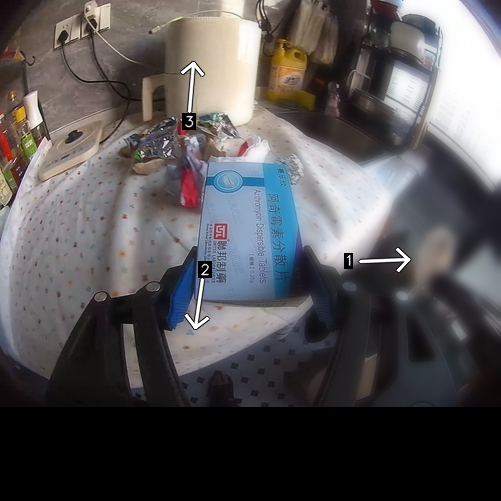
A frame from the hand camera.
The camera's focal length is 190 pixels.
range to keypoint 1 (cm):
69.6
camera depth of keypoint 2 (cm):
13.9
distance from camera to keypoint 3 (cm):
28.3
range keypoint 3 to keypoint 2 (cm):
39.8
